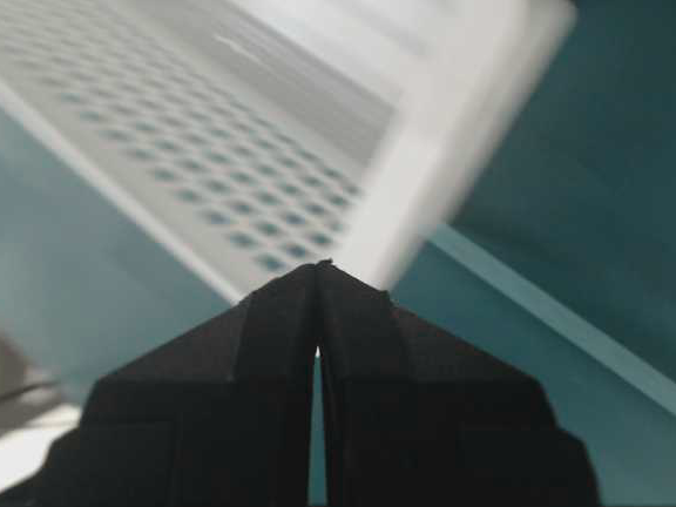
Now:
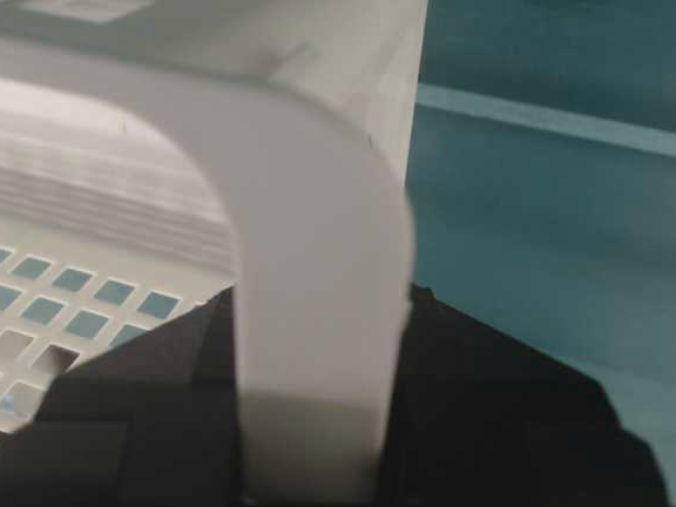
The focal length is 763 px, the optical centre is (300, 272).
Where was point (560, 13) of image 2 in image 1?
[518, 170]
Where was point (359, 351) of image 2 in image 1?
out of view
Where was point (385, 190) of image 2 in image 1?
moved
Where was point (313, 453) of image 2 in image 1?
out of view
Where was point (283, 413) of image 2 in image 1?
out of view
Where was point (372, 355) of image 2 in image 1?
out of view
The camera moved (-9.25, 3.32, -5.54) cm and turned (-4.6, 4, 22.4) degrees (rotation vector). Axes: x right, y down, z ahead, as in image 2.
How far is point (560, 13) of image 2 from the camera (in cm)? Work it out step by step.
Match in image 1: (518, 170)
Lens distortion: small
Without the rotation = (518, 170) rotated by (4.6, -4, -22.4) degrees = (399, 45)
Disparity in x = 399 - 560 = -161 px
Pixels from centre = 399 - 300 = 99 px
Depth = (focal length · move right - pixels from centre · move ahead) / disparity = (763 · (-9.25) - 99 · (-5.54)) / (-161) = (-7057.75 - (-548.46)) / (-161) = -6509.29 / (-161) = 40.4 cm
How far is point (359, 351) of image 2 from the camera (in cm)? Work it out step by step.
Match in image 1: out of view, so can't triangulate
Estimated depth ≈ 8.8 cm
